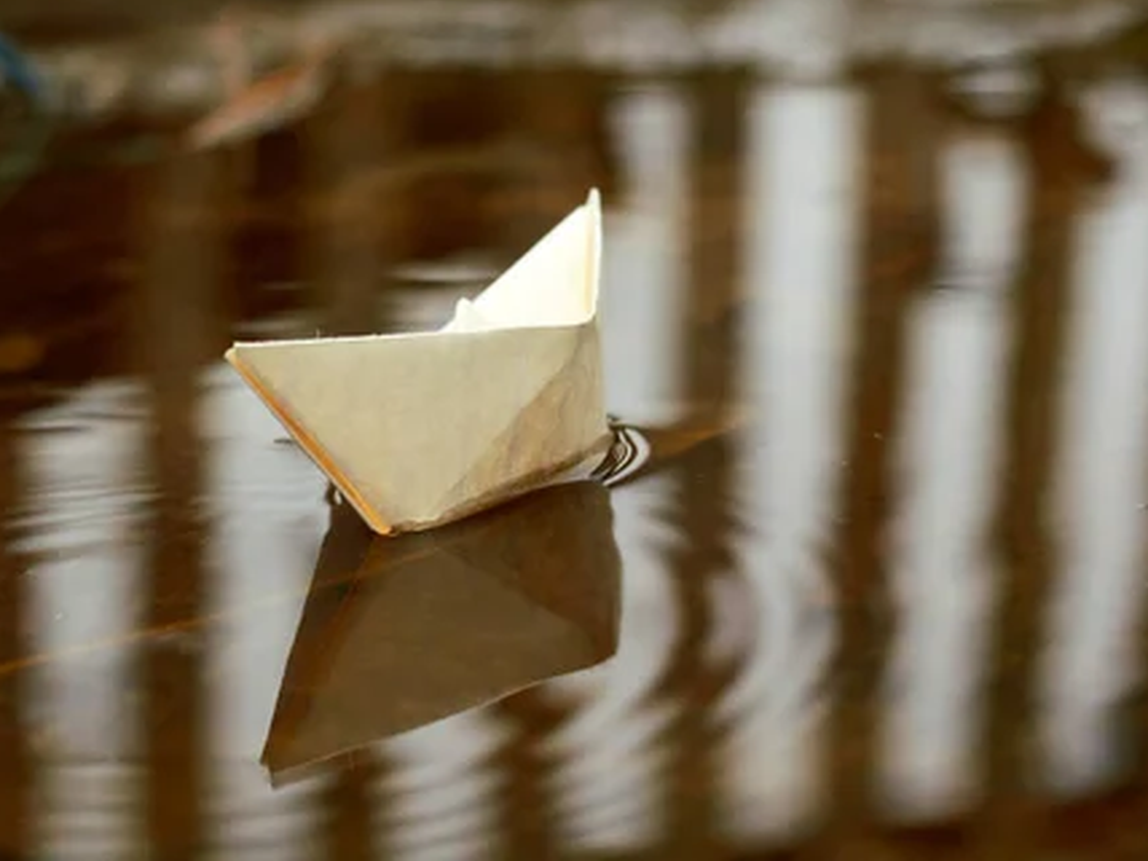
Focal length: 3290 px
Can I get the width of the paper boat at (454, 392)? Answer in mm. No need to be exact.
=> about 51 mm
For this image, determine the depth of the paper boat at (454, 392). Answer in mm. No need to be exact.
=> about 931 mm
